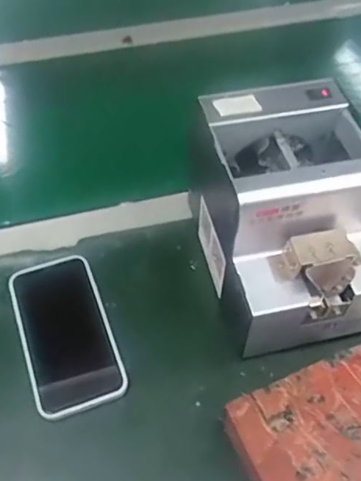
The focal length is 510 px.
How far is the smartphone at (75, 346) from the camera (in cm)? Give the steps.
Opposite edges: (39, 265), (88, 409)
Actual span across the line of sight ≈ 13.2 cm
Span in the image = √((88 - 39)² + (409 - 265)²) = 152 px
Distance from the camera = focal length · actual span / span in the image = 510 · 13.2 / 152 = 44.3 cm
